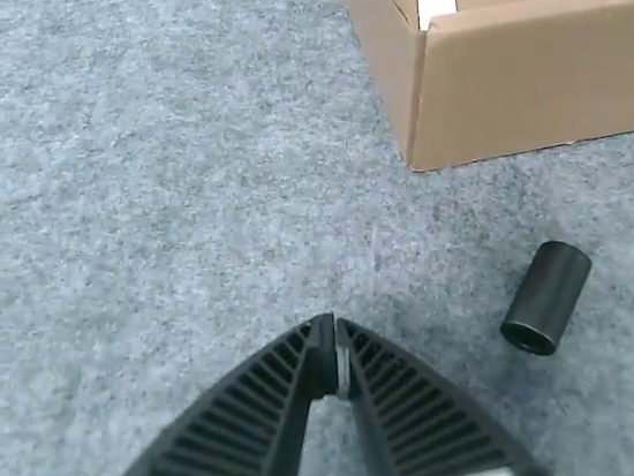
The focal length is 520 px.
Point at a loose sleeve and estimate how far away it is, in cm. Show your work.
Position in the image: (545, 300)
Edges: (522, 350), (571, 244)
Apparent size = √((571 - 522)² + (350 - 244)²) = 117 px
Real size ≈ 3.8 cm
Depth = focal length × real size / apparent size = 520 × 3.8 / 117 = 16.9 cm
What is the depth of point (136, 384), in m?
0.16
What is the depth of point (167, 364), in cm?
16.7
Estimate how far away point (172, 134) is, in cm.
21.2
